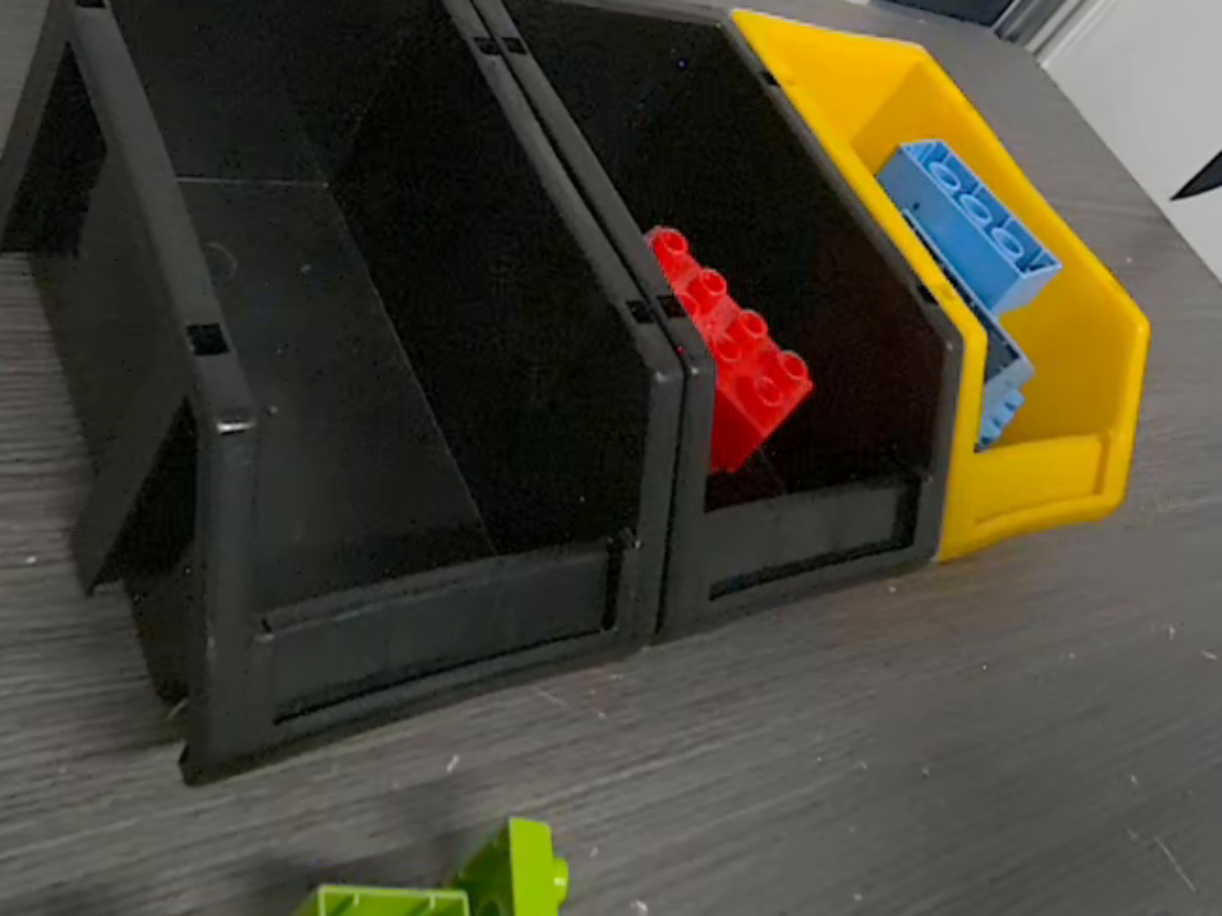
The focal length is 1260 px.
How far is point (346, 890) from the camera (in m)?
0.233
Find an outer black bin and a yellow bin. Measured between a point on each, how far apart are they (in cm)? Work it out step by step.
Outer black bin: pixel (374, 372), depth ≈ 35.9 cm
Yellow bin: pixel (875, 98), depth ≈ 50.1 cm
Offset across the image ≈ 20.8 cm
Depth offset = 50.1 - 35.9 = 14.2 cm
Straight-line distance = sqrt(offset across the image^2 + depth offset^2) = sqrt(20.8^2 + 14.2^2) = 25.2 cm
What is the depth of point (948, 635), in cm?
41.5
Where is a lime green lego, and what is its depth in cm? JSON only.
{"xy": [513, 881], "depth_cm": 24.6}
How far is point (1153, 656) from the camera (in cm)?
46.6
